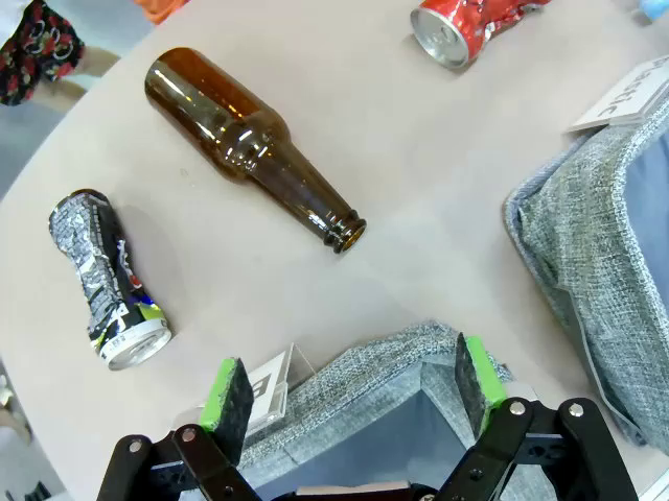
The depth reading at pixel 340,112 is 25.8 cm.
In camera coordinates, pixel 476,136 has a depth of 24.1 cm.
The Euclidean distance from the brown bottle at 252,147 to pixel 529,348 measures 21.7 cm.
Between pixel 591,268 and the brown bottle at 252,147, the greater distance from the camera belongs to the brown bottle at 252,147.
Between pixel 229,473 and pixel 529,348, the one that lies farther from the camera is pixel 529,348.
